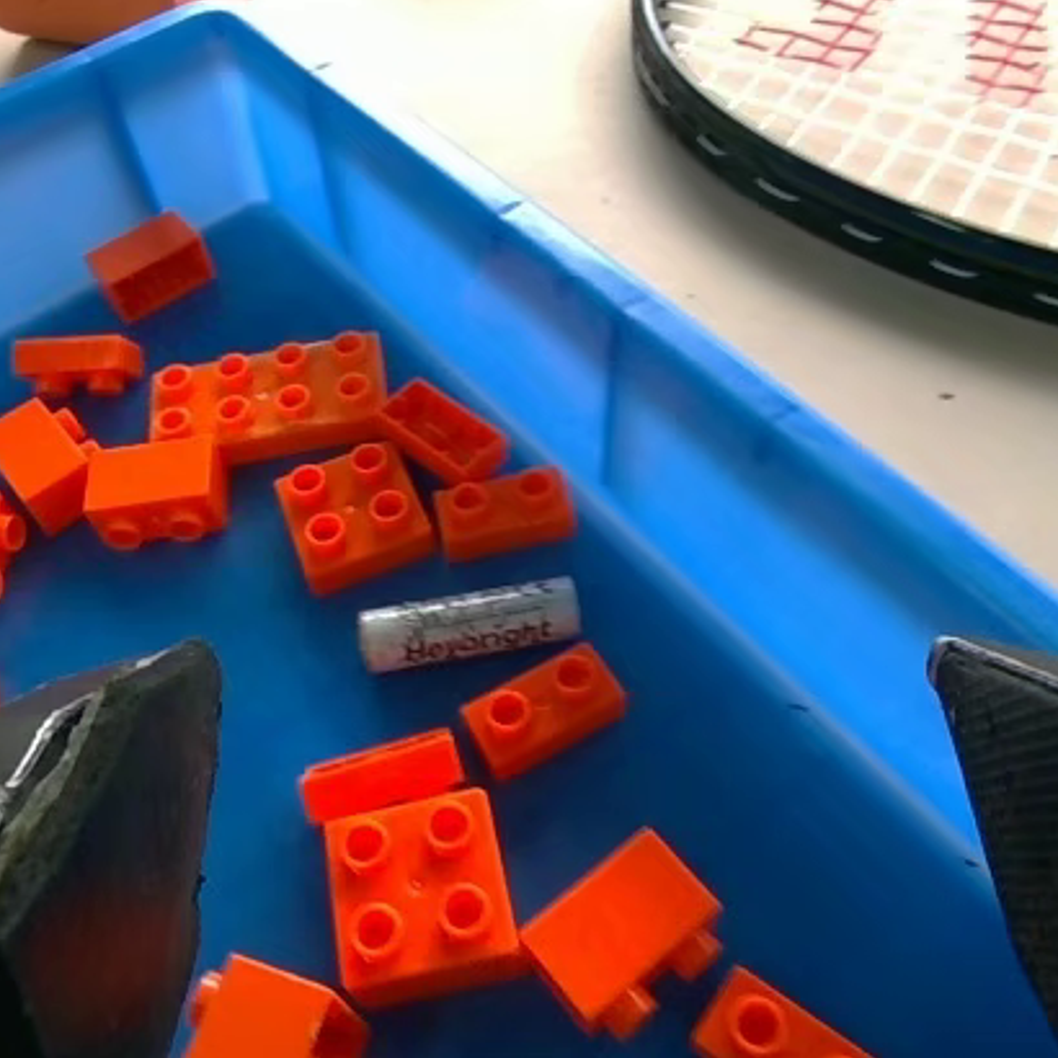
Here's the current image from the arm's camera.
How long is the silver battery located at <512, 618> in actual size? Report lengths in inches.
It measures roughly 1.7 in.
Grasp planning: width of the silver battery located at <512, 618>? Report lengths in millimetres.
13 mm or so.
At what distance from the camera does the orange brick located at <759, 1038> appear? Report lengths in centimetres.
Around 15.3 cm.
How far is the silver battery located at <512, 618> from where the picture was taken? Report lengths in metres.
The depth is 0.205 m.
